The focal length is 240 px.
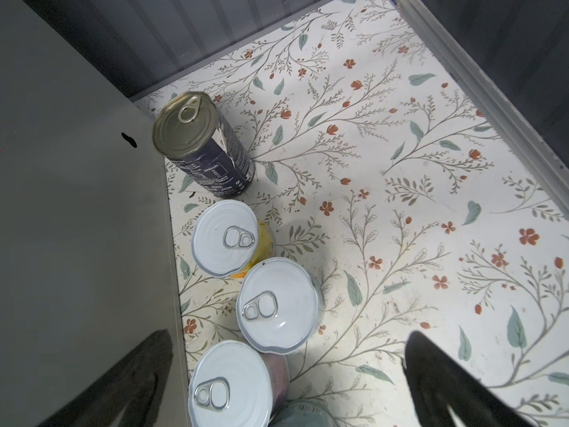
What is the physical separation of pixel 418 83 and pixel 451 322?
27.4 centimetres

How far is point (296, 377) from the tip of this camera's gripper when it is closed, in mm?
185

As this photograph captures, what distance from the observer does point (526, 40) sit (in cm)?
27.1

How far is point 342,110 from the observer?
0.328 metres

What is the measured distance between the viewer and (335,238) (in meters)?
0.278

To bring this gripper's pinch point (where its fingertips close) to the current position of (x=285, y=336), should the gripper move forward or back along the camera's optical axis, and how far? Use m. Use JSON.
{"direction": "forward", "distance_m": 0.110}

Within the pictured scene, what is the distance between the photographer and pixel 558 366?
0.200 meters

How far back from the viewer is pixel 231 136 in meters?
0.262

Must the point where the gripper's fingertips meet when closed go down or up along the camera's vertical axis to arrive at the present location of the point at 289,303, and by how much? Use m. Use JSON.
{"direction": "down", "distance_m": 0.025}

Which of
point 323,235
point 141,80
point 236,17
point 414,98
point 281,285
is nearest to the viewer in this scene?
point 281,285

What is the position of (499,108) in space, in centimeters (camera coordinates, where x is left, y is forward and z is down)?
(-27.8, 30.3, -12.7)

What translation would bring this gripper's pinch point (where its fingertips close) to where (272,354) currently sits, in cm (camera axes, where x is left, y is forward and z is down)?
(1.1, 12.5, 7.2)

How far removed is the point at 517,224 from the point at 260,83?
0.370m

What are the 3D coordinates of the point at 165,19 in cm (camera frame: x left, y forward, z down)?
(19.7, 39.2, -30.1)

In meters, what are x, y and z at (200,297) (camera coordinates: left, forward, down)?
(0.103, 0.297, 0.096)

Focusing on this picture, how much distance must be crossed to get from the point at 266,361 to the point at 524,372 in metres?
0.220

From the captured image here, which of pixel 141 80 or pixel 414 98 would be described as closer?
pixel 414 98

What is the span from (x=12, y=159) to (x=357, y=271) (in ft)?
1.002

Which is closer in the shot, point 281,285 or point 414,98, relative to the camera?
point 281,285

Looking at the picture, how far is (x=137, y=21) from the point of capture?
38.4cm

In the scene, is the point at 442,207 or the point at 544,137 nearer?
the point at 442,207

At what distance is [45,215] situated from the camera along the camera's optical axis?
7.32 inches

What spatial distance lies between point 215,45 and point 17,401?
1.657ft

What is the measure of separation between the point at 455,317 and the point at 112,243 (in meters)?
0.335

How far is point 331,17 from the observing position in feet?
1.269

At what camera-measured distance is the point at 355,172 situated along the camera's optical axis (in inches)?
11.65

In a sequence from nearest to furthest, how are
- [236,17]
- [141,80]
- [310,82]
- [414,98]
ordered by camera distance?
1. [414,98]
2. [310,82]
3. [236,17]
4. [141,80]
